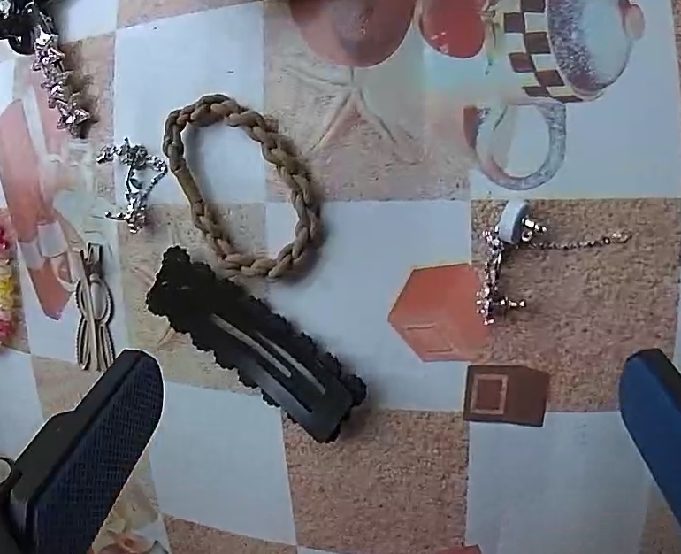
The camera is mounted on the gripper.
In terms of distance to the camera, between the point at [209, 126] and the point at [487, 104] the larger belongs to the point at [209, 126].
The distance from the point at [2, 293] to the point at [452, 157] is 8.0 inches.
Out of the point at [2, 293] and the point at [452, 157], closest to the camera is the point at [452, 157].
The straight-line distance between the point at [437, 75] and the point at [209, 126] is 3.1 inches.
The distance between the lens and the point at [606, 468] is 6.2 inches.
